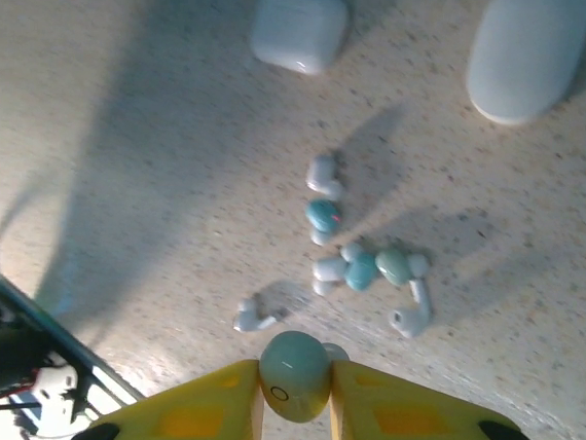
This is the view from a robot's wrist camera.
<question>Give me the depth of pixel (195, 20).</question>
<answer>293 mm</answer>
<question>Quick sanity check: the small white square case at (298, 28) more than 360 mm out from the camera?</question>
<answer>no</answer>
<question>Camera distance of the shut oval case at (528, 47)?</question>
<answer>165 mm</answer>
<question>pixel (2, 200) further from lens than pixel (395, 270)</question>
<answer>yes</answer>
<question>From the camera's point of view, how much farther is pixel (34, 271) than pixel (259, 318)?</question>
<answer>154 mm</answer>
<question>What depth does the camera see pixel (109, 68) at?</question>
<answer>347 mm</answer>
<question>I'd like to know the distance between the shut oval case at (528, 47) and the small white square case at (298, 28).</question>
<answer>118 mm</answer>
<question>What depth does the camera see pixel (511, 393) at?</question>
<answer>195 mm</answer>
